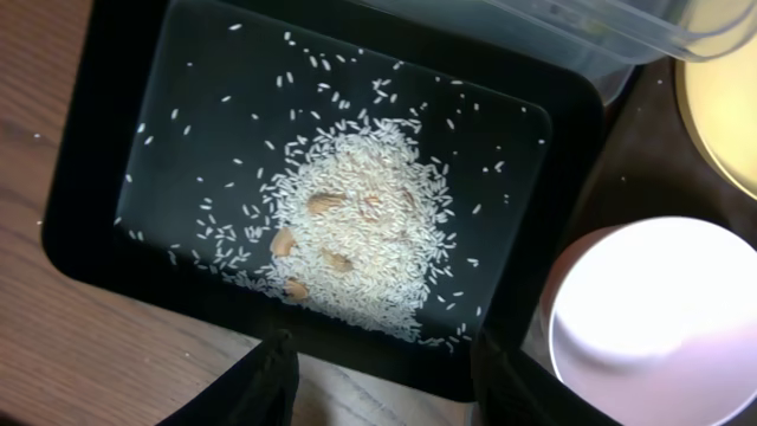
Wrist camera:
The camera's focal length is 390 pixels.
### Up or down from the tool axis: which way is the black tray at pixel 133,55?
up

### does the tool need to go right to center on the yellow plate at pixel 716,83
yes

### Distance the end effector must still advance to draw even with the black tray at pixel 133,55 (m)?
0.169 m

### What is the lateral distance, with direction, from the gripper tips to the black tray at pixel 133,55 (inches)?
left by 5.7 in

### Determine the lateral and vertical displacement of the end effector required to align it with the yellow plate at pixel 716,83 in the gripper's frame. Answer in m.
right by 0.199 m, up by 0.043 m

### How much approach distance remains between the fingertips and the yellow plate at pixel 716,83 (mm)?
167 mm

